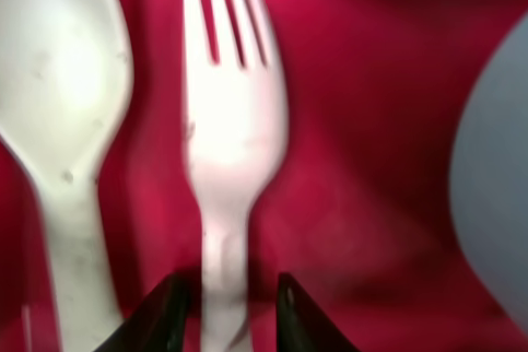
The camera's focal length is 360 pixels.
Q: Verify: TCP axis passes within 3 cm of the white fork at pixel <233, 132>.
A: No
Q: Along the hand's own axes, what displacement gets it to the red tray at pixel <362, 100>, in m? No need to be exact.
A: Right: 0.03 m, then up: 0.05 m, then forward: 0.02 m
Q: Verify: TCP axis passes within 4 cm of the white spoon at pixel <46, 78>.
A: No
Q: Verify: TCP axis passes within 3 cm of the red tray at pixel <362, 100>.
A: No
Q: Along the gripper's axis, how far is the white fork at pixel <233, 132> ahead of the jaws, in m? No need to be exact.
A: ~0.01 m
